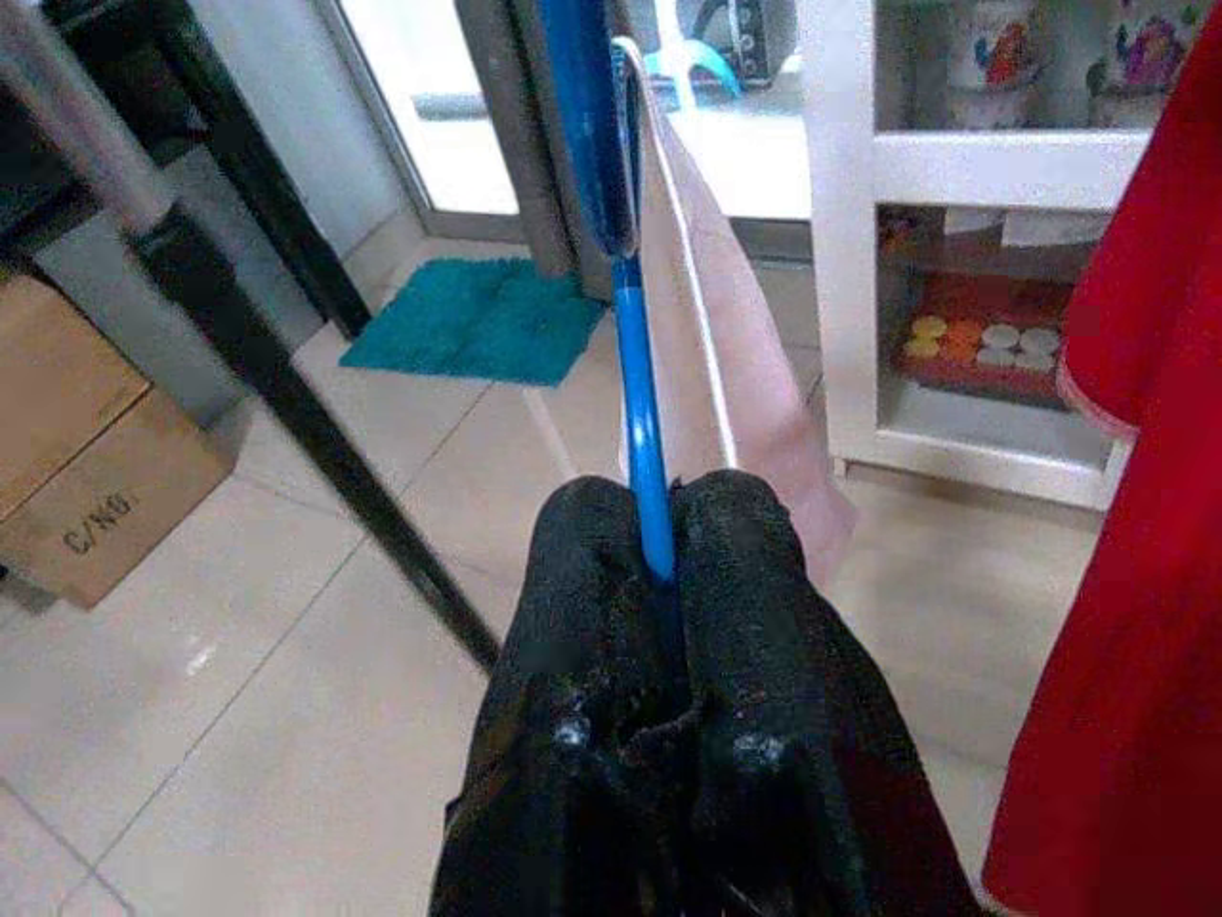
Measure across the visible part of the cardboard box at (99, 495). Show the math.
Actual size ≈ 19.7 cm
Edge pixels: (69, 463), (150, 549)
Size in pixels = √((150 - 69)² + (549 - 463)²) = 118 px
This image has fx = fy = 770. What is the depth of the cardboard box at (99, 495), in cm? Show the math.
Depth = focal length · actual size / size in pixels = 770 · 19.7 / 118 = 128.6 cm
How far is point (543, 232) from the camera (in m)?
1.240
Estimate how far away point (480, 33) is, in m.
1.024
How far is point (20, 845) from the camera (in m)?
0.987
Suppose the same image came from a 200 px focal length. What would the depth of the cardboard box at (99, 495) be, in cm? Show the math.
Depth = focal length · actual size / size in pixels = 200 · 19.7 / 118 = 33.4 cm
